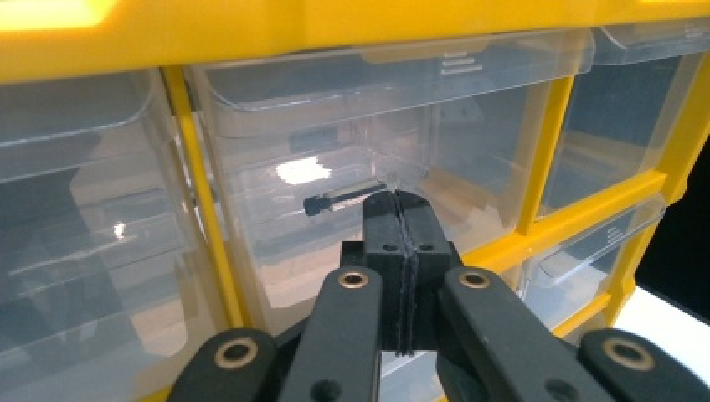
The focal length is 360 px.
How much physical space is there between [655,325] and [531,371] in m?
0.443

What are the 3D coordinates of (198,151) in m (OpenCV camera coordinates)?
(-0.031, -0.010, 0.072)

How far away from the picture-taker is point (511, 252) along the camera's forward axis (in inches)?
6.04

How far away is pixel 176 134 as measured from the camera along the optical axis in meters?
0.068

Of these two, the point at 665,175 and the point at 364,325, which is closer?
the point at 364,325

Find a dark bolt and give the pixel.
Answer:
(339, 200)

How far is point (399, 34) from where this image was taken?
79mm

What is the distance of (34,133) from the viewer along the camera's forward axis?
0.053 meters

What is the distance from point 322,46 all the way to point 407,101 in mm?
28

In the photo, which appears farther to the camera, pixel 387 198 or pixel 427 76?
pixel 387 198

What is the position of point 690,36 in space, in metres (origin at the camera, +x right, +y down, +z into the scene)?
(0.131, -0.065, 0.141)

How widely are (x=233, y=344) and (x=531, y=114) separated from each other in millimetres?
128

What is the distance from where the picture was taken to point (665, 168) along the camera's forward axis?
20.9cm

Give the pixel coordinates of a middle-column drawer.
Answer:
(335, 126)

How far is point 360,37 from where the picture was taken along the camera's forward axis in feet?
0.245

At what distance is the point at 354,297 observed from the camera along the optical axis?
2.67 inches

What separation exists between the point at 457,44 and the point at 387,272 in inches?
2.36

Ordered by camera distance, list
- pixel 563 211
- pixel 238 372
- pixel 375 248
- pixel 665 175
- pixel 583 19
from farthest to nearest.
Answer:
pixel 665 175 > pixel 563 211 > pixel 583 19 > pixel 375 248 > pixel 238 372

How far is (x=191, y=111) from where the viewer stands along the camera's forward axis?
0.224 feet
